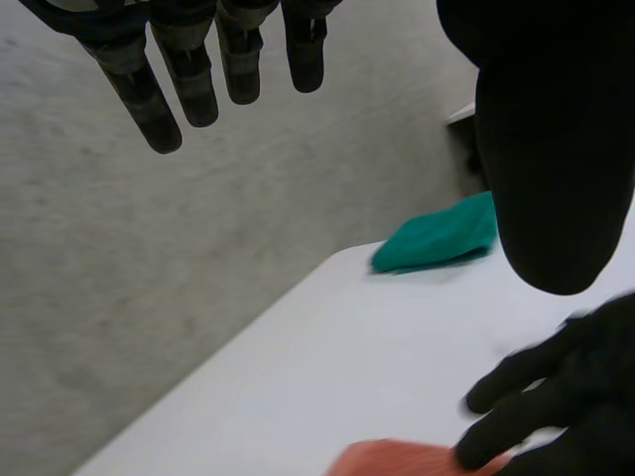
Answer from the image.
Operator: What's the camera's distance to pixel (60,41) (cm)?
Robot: 60.5 centimeters.
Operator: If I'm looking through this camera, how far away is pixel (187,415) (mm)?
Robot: 537 millimeters.
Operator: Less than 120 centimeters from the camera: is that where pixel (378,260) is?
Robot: Yes.
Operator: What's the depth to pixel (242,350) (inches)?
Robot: 26.2 inches.
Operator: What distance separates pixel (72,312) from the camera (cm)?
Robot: 55.7 centimeters.
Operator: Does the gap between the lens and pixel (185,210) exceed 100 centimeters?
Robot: No.
